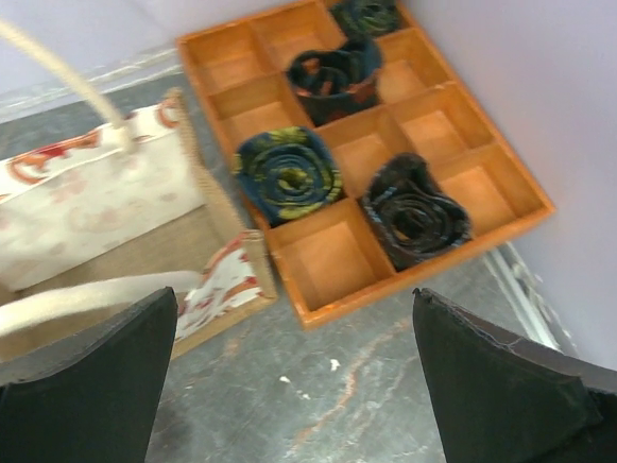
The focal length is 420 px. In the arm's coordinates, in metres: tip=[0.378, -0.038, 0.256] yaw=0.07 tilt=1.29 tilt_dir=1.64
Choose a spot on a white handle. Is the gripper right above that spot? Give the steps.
White handle: pixel (45, 56)
Going straight down, the gripper lands at: (294, 379)
Gap right in the image ≈ -0.141 m
Gap up in the image ≈ 0.151 m
Image right, in the arm's axes = (cos(yaw), sin(yaw)) = (cos(0.07), sin(0.07)) = (0.998, 0.070)
Image up, in the arm's axes = (-sin(yaw), cos(yaw)) = (-0.070, 0.998)
Move = gap right × image right + gap up × image up = -0.141 × (0.998, 0.070) + 0.151 × (-0.070, 0.998) = (-0.151, 0.141) m
Target = tip + move = (0.378, -0.038) + (-0.151, 0.141) = (0.227, 0.103) m
Length of the move = √((-0.151)² + 0.141²) = 0.207 m
Lined up (within 0.02 m)? 0.207 ≥ 0.02, so no
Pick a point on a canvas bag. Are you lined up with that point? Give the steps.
Canvas bag: pixel (118, 201)
Going straight down, the gripper lands at: (294, 379)
Gap right in the image ≈ -0.153 m
Gap up in the image ≈ 0.140 m
Image right, in the arm's axes = (cos(yaw), sin(yaw)) = (cos(0.07), sin(0.07)) = (0.998, 0.070)
Image up, in the arm's axes = (-sin(yaw), cos(yaw)) = (-0.070, 0.998)
Move = gap right × image right + gap up × image up = -0.153 × (0.998, 0.070) + 0.140 × (-0.070, 0.998) = (-0.162, 0.129) m
Target = tip + move = (0.378, -0.038) + (-0.162, 0.129) = (0.216, 0.091) m
Length of the move = √((-0.162)² + 0.129²) = 0.207 m
Lined up (within 0.02 m)? 0.207 ≥ 0.02, so no
